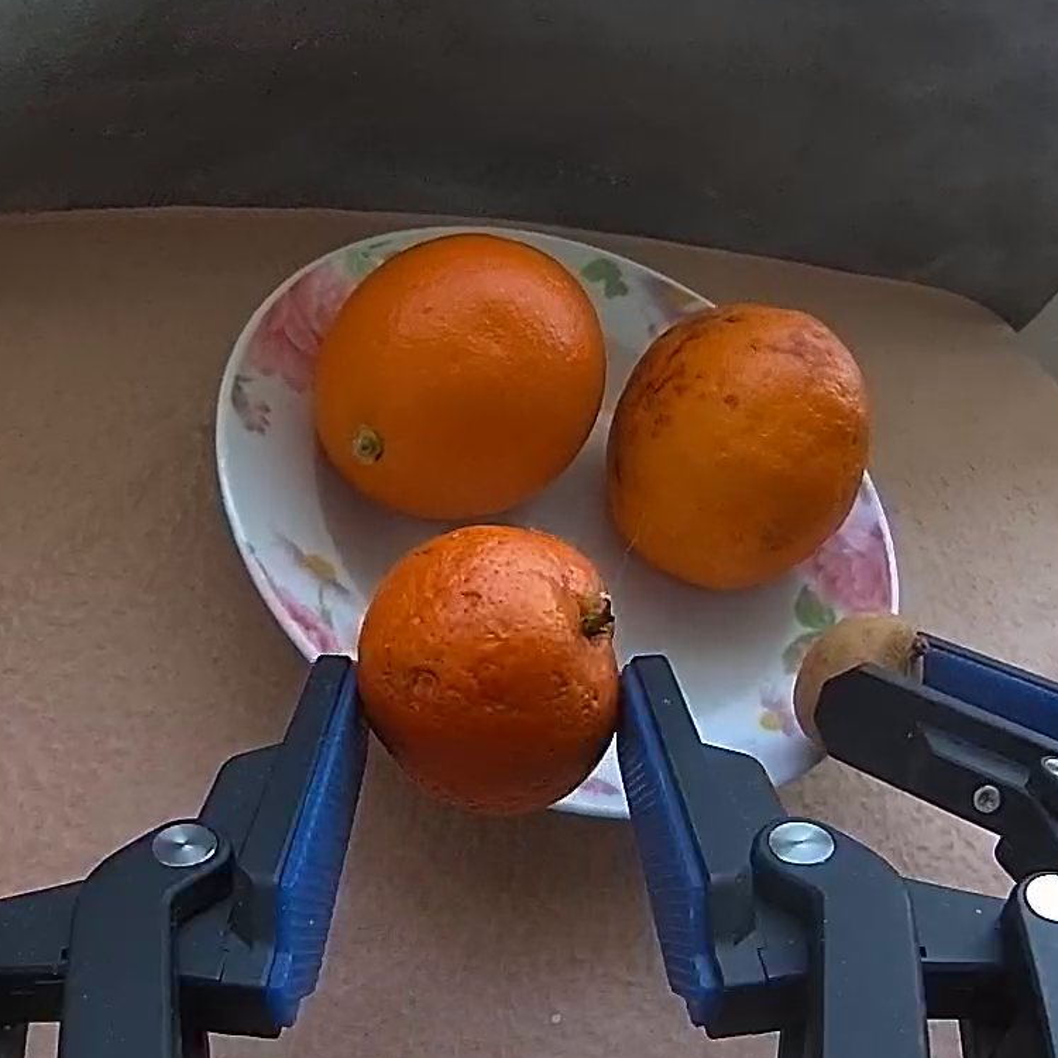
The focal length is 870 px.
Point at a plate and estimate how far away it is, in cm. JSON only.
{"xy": [264, 494], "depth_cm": 17.6}
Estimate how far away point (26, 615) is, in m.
0.165
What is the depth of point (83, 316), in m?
0.218
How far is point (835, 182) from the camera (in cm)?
31.3
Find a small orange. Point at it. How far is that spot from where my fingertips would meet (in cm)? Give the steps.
Where the fingertips would meet: at (491, 682), depth ≈ 13.1 cm
Small orange: at (490, 666), depth ≈ 10.3 cm
Ahead = object depth - fingertip depth = 10.3 - 13.1 = -2.8 cm
Right of the fingertips ≈ 0.0 cm
Down from the fingertips ≈ -0.9 cm
Straight-line distance = √(ahead² + right² + down²) = √((-2.8)² + 0.0² + (-0.9)²) = 2.9 cm
